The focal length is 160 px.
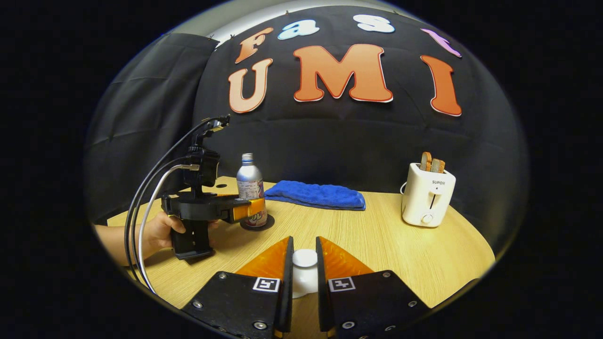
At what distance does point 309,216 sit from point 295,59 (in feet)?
2.360

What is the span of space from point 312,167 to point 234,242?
0.439 meters

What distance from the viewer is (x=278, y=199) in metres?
0.525

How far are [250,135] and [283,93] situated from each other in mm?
275

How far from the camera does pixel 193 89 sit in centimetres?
71.4

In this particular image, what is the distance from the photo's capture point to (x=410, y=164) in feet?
1.377

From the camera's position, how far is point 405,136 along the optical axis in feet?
1.406

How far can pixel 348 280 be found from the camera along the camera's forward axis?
0.067 metres

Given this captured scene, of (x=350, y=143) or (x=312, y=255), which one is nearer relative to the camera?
(x=312, y=255)

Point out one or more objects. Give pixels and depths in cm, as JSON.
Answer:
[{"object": "white teacup lid", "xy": [305, 258], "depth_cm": 11.2}]

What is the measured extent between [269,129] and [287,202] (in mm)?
369

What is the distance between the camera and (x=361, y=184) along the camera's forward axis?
0.566m

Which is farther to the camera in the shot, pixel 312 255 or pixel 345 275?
pixel 312 255

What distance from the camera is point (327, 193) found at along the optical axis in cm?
53.6

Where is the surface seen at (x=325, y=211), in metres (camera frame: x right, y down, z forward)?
(0.071, 0.134, 0.447)

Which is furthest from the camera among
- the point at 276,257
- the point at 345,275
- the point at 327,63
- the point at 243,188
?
the point at 327,63

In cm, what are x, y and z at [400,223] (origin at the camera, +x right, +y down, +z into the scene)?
(27.0, 15.7, 33.4)

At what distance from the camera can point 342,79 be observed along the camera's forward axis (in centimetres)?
44.6
